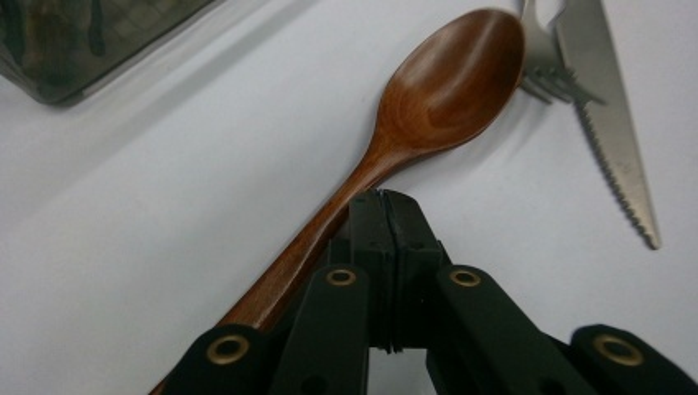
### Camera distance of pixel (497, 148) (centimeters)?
13.3

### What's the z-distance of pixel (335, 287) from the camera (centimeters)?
6.8

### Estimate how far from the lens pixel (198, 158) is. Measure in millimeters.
138

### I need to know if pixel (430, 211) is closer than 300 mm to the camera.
yes

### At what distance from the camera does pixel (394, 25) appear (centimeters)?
15.7

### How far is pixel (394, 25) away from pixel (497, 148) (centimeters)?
7.2

